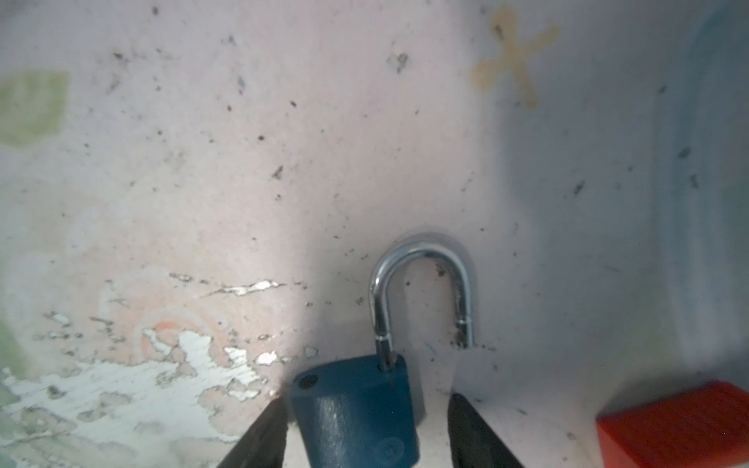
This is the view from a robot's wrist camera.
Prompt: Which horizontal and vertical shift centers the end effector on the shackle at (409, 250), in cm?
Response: 1.5 cm to the right / 5.2 cm up

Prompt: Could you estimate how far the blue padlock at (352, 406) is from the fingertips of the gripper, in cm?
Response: 1.5 cm

